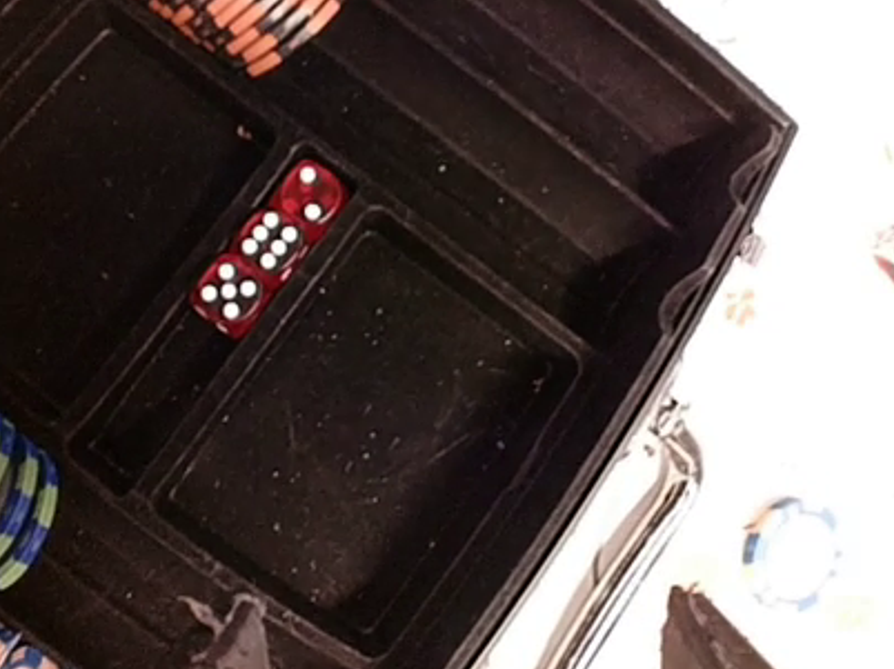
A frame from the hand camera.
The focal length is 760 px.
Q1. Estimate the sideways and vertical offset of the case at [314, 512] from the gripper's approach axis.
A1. left by 3.9cm, then down by 5.6cm

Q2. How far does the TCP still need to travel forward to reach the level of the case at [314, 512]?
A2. 7.7cm

